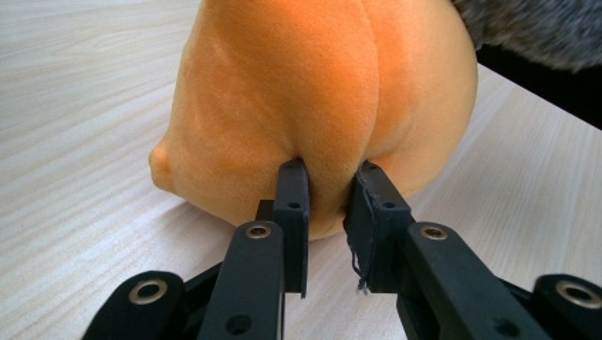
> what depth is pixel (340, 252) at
15.7cm
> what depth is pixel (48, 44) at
20.9cm
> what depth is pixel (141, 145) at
17.2cm
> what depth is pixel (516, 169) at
23.4cm
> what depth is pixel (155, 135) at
17.9cm
